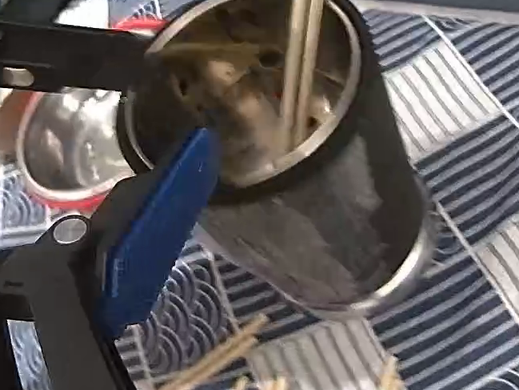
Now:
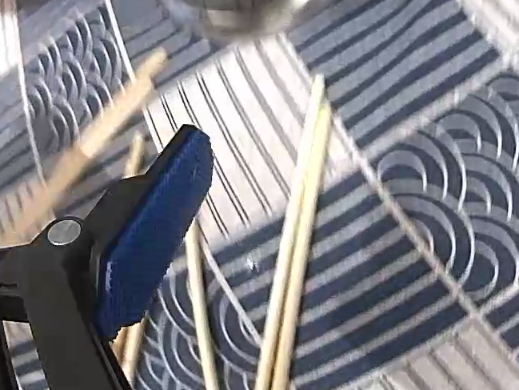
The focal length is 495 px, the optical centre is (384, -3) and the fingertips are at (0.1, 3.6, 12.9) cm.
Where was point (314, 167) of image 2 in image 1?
out of view
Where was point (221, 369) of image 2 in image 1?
out of view
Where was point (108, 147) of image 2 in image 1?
[214, 378]
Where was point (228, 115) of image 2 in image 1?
[317, 370]
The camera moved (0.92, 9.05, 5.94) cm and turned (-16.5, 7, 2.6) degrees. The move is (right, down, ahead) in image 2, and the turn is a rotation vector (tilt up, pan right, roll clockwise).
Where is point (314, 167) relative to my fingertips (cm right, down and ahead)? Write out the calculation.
Match in image 1: out of view, so can't triangulate
Estimated depth ≈ 18.4 cm
Right of the camera ≈ -2.7 cm
Down from the camera ≈ 6.6 cm
Offset = (right, down, depth) − fingertips = (-2.7, 6.6, 18.4) − (0.1, 3.6, 12.9) = (-2.8, 3.0, 5.5) cm
If I closed now, would that point be between the fingertips? no
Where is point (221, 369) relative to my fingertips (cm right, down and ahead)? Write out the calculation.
Match in image 1: out of view, so can't triangulate
Estimated depth ≈ 14.4 cm
Right of the camera ≈ -6.4 cm
Down from the camera ≈ 14.5 cm
Offset = (right, down, depth) − fingertips = (-6.4, 14.5, 14.4) − (0.1, 3.6, 12.9) = (-6.5, 10.9, 1.5) cm
If I closed now, would that point be between the fingertips? no
